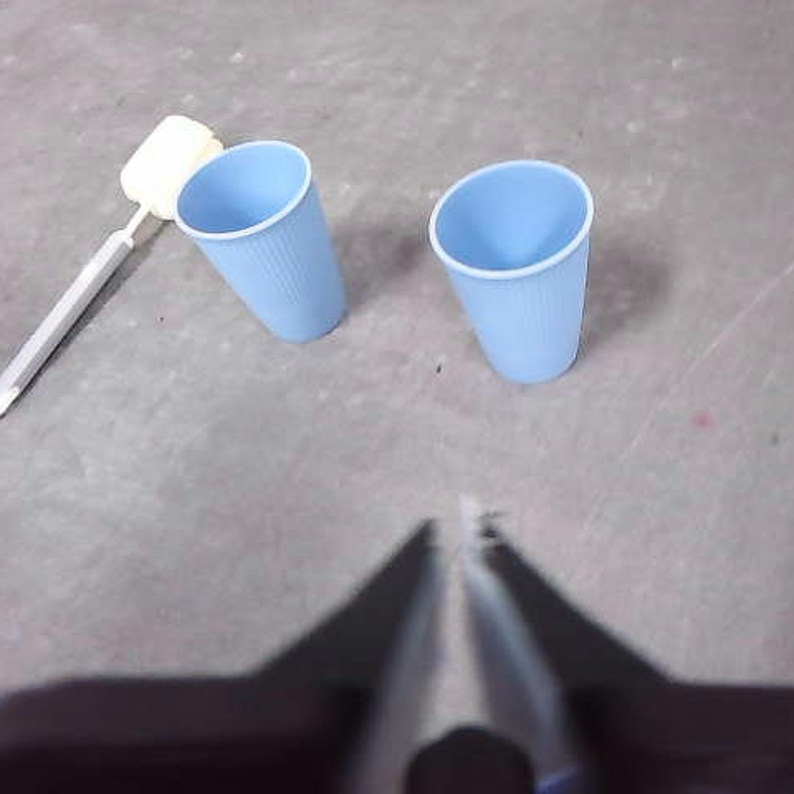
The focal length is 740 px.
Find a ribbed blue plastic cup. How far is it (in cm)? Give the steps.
Pixel: (248, 205)
Endpoints: (214, 157), (345, 311)
Apparent size = √((345 - 214)² + (311 - 157)²) = 202 px
Real size ≈ 12.0 cm
Depth = focal length · real size / apparent size = 740 · 12.0 / 202 = 44.0 cm
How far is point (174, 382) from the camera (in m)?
0.49
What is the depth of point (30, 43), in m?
0.83
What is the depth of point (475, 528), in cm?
39.4
